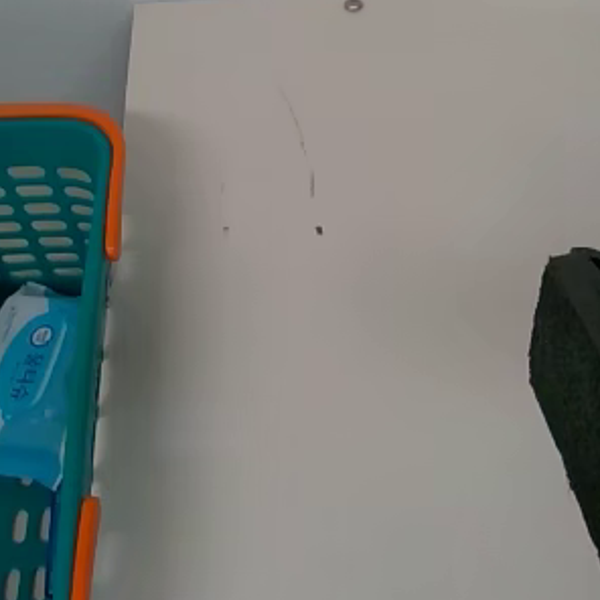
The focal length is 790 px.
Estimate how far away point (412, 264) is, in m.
0.474
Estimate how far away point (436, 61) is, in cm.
56.8
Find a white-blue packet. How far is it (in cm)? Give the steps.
Pixel: (9, 426)
Edge pixels: (0, 475), (37, 286)
Size in the image = √((37 − 0)² + (475 − 286)²) = 193 px
Physical size ≈ 13.3 cm
Distance from the camera = focal length × physical size / size in the image = 790 × 13.3 / 193 = 54.4 cm
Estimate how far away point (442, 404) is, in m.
0.424
